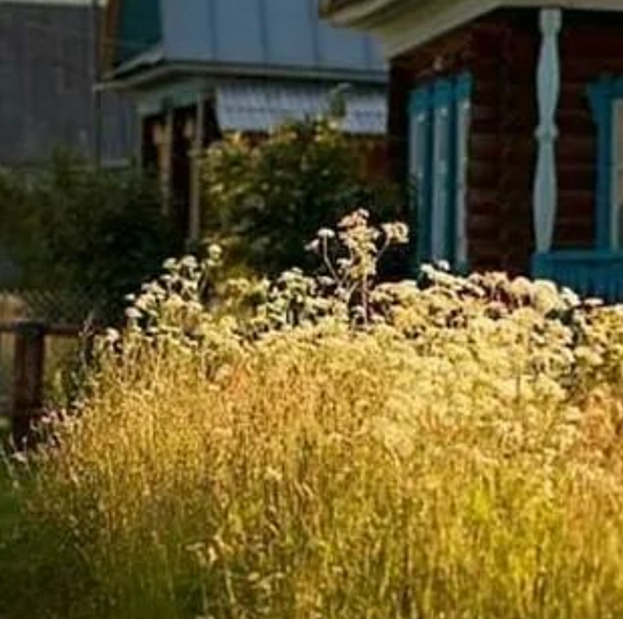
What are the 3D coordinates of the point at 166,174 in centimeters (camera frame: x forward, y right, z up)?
(3924, -176, 164)

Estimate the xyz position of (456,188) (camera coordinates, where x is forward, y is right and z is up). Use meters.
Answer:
(26.69, 1.19, 0.99)

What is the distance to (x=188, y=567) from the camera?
12.1 metres

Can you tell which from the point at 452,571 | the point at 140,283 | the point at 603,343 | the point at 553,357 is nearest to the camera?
the point at 452,571

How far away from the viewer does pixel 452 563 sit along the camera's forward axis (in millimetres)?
9924

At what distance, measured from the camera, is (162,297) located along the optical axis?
55.3 ft

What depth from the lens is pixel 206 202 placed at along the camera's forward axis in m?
30.7

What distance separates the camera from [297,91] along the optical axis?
119 ft

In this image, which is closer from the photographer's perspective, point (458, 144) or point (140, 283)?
point (458, 144)

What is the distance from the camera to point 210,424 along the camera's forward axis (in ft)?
44.3

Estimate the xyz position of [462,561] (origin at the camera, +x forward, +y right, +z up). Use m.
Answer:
(9.94, 0.46, -0.77)

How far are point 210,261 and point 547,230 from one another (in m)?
6.23

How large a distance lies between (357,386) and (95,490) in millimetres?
2121

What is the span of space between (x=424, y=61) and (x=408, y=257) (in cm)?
182

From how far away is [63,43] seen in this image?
56.5m

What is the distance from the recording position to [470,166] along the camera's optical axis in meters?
24.9

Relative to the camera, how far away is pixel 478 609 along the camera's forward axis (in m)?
9.43

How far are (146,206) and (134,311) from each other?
16.2m

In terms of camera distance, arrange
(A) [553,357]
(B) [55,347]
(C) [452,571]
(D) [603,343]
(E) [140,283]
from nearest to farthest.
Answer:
(C) [452,571] < (A) [553,357] < (D) [603,343] < (B) [55,347] < (E) [140,283]

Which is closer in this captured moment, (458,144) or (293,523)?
(293,523)

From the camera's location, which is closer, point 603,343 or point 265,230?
point 603,343

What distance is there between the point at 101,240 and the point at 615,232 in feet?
27.6

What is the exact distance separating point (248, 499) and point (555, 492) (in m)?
1.86
